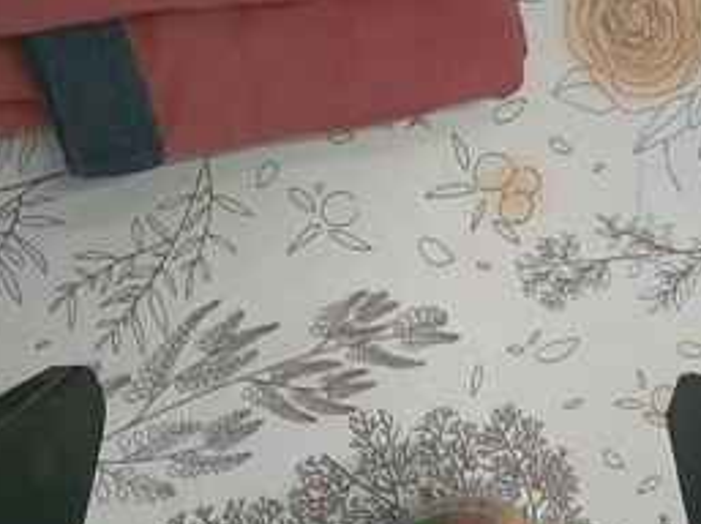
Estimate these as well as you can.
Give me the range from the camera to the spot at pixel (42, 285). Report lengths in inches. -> About 8.8 inches from the camera.
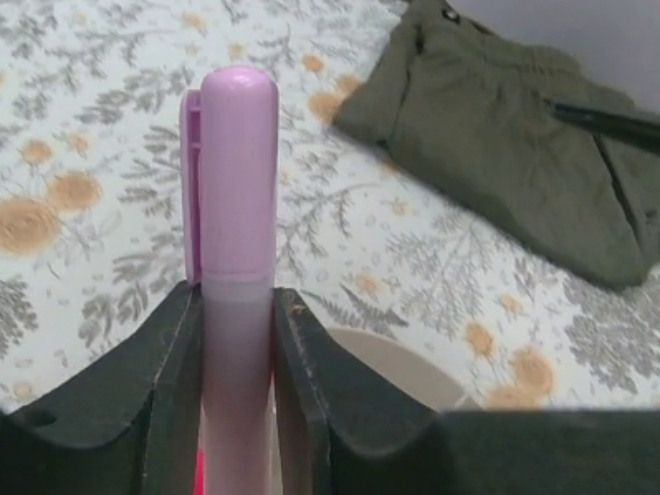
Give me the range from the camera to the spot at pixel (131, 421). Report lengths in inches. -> About 2.8 inches from the camera.
